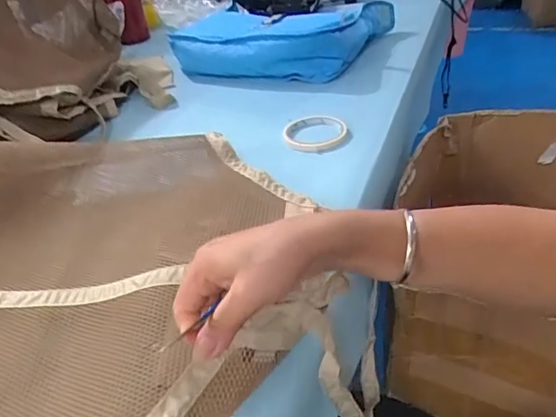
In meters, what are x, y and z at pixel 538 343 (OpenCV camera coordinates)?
(0.245, 0.127, 0.442)

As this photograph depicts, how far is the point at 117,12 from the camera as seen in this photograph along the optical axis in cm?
95.4

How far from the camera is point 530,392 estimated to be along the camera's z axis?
1.570 feet

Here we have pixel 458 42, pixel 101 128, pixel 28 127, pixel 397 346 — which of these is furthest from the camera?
pixel 458 42

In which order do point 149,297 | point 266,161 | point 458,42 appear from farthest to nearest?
point 458,42 → point 266,161 → point 149,297

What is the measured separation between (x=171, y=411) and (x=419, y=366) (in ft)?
1.038

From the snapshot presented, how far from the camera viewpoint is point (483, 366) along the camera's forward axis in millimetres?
494

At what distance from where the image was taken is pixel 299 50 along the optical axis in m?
0.782

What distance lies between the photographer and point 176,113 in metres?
0.792

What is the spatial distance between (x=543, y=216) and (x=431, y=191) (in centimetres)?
46.5

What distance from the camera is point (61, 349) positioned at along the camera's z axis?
0.415 m

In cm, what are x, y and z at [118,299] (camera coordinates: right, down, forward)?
(-13.8, 7.9, 43.5)

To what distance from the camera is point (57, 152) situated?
0.576 meters

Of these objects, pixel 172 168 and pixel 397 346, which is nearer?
pixel 397 346

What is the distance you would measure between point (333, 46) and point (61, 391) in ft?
2.059

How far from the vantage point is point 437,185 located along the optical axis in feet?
2.631

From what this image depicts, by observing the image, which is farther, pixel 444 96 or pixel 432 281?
pixel 444 96

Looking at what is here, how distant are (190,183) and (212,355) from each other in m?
0.282

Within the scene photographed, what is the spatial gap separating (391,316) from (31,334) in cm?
36.3

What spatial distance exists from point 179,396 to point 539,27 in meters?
2.650

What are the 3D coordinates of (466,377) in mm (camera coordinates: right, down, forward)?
(203, 182, 513)

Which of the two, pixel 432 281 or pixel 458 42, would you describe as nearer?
pixel 432 281

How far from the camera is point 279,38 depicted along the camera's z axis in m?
0.780
